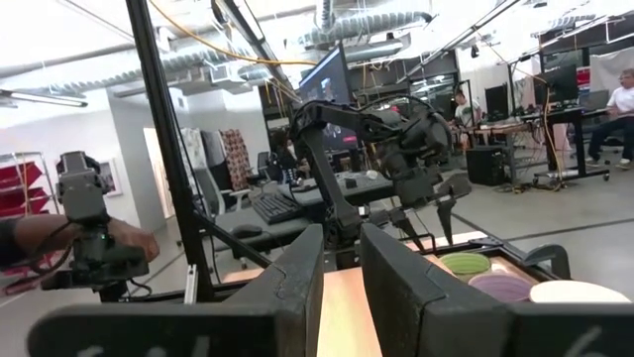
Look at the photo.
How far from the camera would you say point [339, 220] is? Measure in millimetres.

About 764 mm

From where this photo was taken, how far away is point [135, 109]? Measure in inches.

About 219.4 in

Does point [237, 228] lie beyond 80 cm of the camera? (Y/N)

Y

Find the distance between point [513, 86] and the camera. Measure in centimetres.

About 505.6 cm

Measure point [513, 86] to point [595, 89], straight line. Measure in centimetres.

About 108.6 cm

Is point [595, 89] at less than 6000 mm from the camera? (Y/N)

Y

